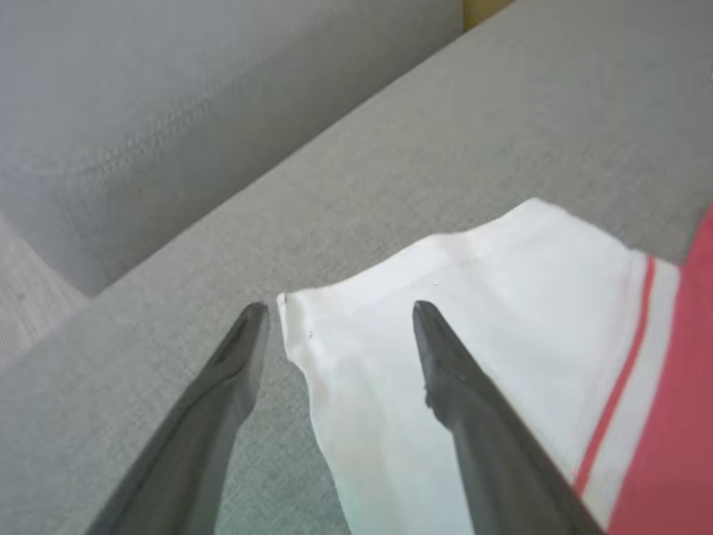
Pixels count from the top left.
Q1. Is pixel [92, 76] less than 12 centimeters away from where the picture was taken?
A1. no

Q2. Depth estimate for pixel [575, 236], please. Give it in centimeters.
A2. The camera is 16.5 centimeters from pixel [575, 236].

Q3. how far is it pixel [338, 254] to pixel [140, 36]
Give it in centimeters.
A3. 27.8 centimeters or so.

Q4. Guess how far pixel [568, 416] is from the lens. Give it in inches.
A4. Pixel [568, 416] sits about 4.9 inches away.

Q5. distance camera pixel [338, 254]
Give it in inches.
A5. Pixel [338, 254] sits about 6.7 inches away.

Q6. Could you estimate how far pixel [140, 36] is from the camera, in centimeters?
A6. Estimated at 29.0 centimeters.

